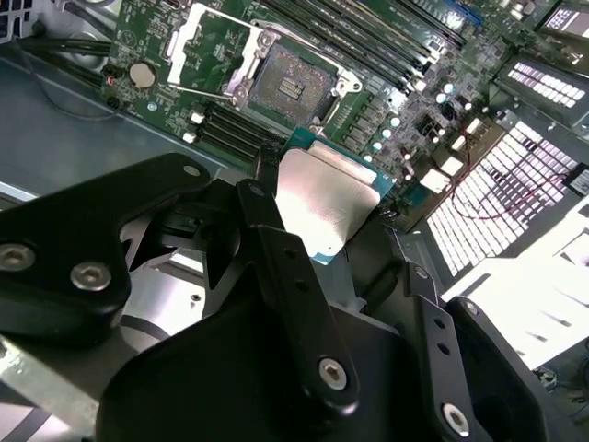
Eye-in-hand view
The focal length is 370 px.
| closer one (pixel (158, 401), pixel (98, 20)) | Pixel (158, 401) |
| pixel (400, 313) range from camera | 10.0 cm |
| spatial distance pixel (500, 250) to pixel (439, 143) | 12.6 cm |
